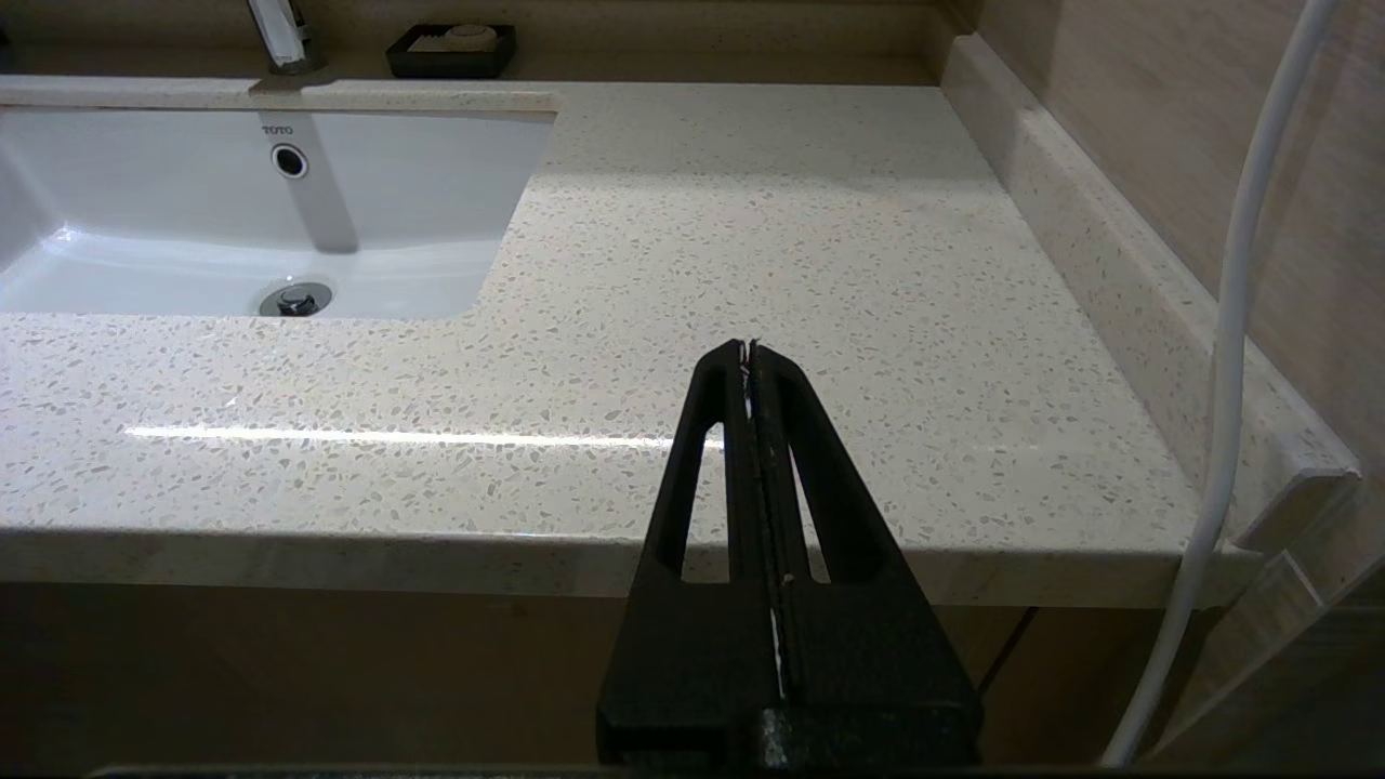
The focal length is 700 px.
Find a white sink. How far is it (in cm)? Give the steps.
Pixel: (142, 205)
Endpoints: (273, 291), (275, 113)
Span in pixels = sqrt((275 - 273)^2 + (291 - 113)^2) = 178 px
Real span ≈ 13.7 cm
Depth = focal length * real span / span in pixels = 700 * 13.7 / 178 = 53.9 cm
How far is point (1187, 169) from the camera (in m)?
0.275
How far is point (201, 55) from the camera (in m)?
0.585
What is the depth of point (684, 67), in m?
0.555
